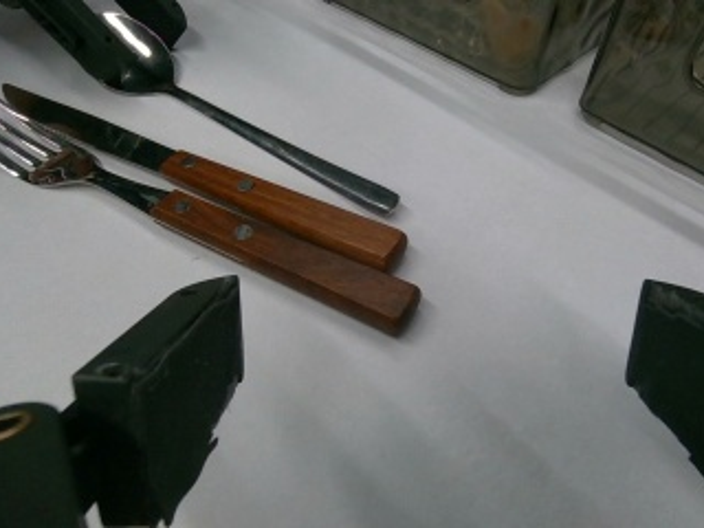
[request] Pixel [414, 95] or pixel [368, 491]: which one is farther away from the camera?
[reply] As for pixel [414, 95] and pixel [368, 491], the farther away is pixel [414, 95].
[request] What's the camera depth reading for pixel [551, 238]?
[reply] The estimated depth of pixel [551, 238] from the camera is 16.2 centimetres.
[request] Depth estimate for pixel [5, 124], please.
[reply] The depth of pixel [5, 124] is 21.2 centimetres.
